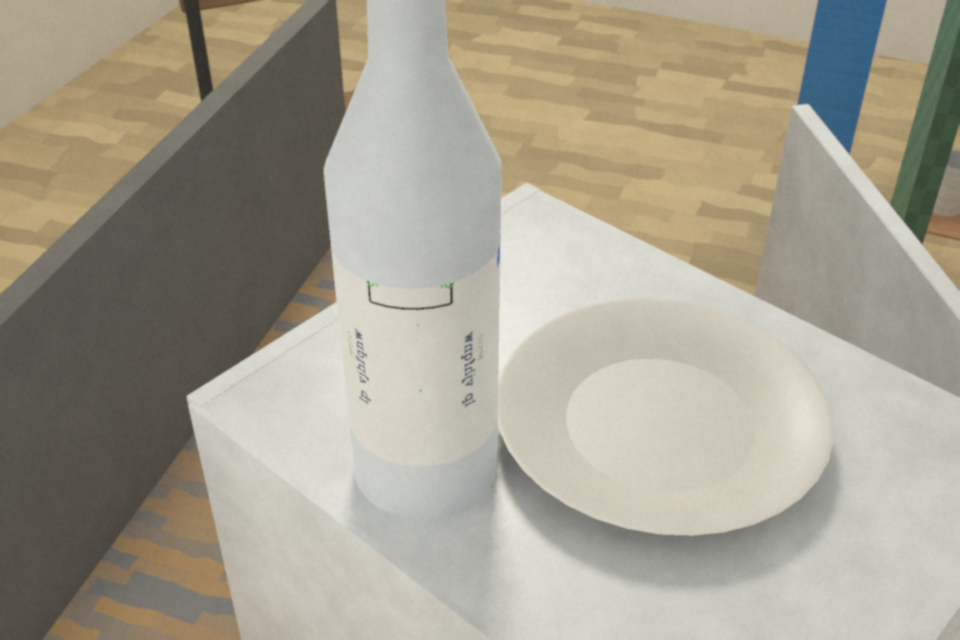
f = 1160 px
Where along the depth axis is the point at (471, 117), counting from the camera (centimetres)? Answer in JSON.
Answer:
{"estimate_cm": 47.3}
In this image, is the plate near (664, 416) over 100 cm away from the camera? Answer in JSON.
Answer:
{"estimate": false}
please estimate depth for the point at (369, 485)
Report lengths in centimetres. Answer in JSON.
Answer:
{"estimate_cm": 58.7}
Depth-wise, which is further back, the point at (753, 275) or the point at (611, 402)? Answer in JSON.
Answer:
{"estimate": "point at (753, 275)"}
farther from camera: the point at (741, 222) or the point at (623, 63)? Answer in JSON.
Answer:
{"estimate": "point at (623, 63)"}
